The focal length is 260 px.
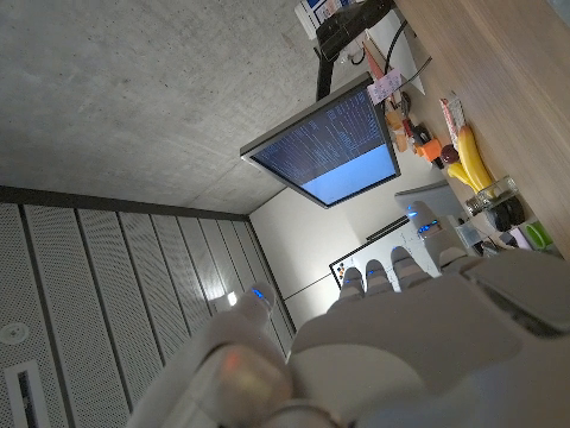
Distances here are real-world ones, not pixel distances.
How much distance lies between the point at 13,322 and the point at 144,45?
1.060m

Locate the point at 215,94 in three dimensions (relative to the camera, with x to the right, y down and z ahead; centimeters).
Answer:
(-32.1, -52.2, 134.5)

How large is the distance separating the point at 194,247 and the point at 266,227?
83.4 cm

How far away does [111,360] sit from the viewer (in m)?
1.272

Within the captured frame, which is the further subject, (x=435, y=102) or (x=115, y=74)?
(x=115, y=74)

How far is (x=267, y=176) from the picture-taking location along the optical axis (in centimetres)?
227.9

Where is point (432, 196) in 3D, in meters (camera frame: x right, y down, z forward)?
(0.779, -0.083, 1.296)

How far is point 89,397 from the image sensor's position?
115.1 centimetres

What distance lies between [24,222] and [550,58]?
69.06 inches

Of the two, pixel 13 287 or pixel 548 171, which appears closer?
pixel 548 171

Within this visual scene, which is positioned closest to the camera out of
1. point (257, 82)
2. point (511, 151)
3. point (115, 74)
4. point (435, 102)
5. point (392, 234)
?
point (511, 151)

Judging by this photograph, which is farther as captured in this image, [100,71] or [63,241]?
[63,241]

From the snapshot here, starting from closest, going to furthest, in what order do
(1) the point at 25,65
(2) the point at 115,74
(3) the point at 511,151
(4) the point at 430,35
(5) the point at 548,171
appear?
1. (5) the point at 548,171
2. (3) the point at 511,151
3. (4) the point at 430,35
4. (1) the point at 25,65
5. (2) the point at 115,74

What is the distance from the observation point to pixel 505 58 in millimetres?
267

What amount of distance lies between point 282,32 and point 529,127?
115.2 centimetres

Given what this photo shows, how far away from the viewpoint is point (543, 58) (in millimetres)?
216

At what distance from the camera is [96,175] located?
1.489 m

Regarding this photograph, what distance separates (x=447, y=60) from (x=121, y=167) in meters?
1.551

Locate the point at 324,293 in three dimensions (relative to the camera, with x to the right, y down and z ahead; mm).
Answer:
(372, 665, 2342)

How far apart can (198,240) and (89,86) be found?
118.1 cm

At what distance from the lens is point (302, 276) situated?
246.4 centimetres

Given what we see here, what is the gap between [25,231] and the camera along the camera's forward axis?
1299 mm

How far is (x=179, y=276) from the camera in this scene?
1797 mm
